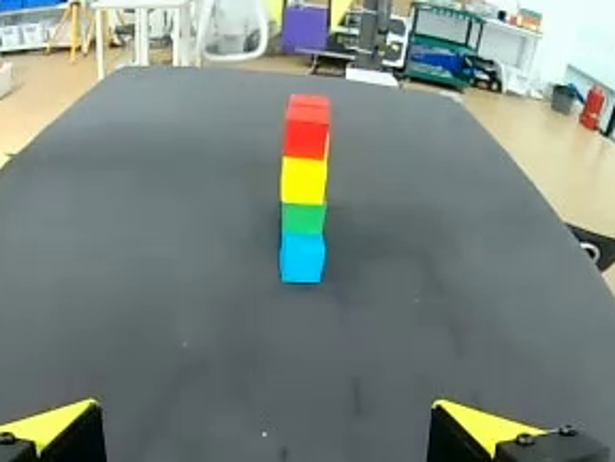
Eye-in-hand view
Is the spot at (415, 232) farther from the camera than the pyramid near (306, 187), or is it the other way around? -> the spot at (415, 232)
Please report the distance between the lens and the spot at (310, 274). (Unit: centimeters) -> roughly 34.3 cm
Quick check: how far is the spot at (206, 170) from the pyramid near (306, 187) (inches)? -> roughly 7.4 in
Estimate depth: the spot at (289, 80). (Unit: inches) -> roughly 31.5 in
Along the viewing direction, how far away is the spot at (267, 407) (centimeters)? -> roughly 25.0 cm
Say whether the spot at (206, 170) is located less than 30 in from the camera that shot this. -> yes
